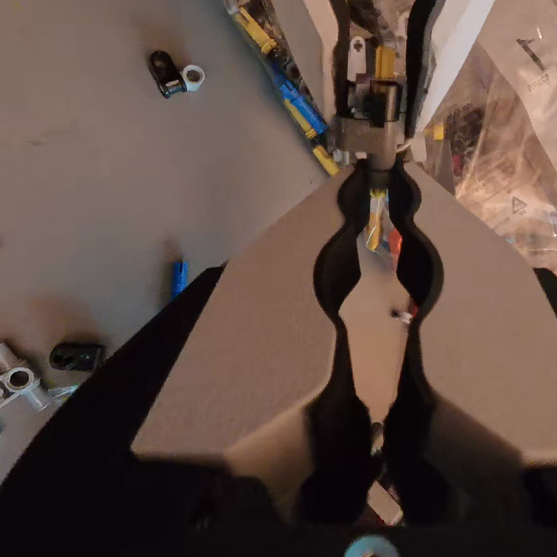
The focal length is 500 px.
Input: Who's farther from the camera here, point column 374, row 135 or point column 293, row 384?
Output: point column 374, row 135
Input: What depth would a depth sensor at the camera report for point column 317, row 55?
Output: about 10.7 centimetres
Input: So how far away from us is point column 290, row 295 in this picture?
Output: about 9.0 centimetres
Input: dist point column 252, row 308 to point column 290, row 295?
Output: about 0.7 centimetres
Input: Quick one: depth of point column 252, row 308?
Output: about 8.9 centimetres
